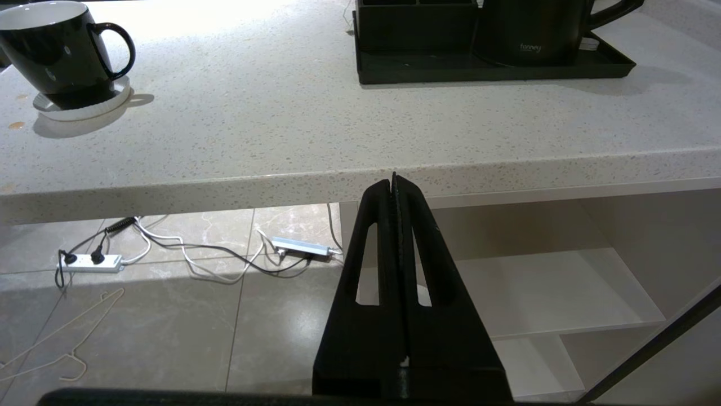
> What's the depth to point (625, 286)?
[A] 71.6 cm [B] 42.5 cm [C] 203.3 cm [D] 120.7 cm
[A]
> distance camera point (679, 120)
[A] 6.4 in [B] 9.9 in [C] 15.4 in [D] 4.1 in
[C]
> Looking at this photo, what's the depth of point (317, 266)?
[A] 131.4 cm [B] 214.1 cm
[A]
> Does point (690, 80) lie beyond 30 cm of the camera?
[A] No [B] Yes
[B]
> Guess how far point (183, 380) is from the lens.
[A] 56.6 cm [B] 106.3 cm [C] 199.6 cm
[B]
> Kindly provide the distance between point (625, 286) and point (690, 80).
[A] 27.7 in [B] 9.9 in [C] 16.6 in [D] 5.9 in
[C]
